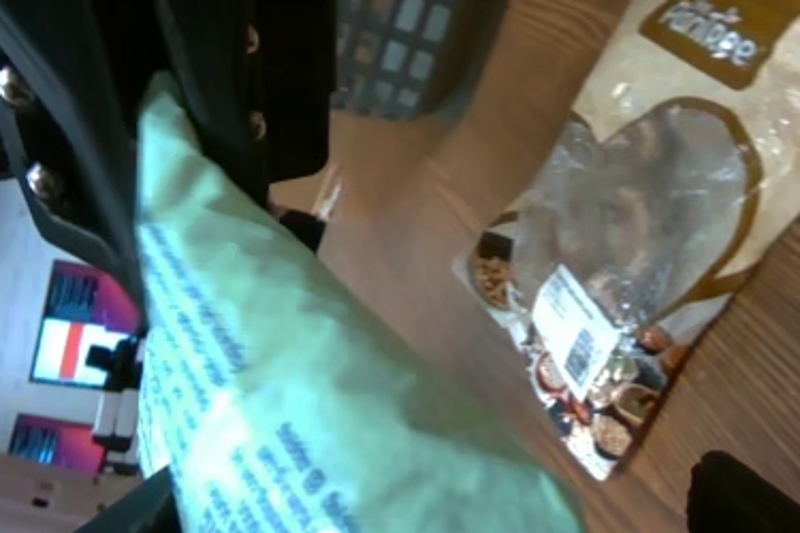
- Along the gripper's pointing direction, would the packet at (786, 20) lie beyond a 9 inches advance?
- no
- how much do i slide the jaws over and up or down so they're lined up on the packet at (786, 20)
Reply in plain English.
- 4.4 inches to the right and 1.4 inches up.
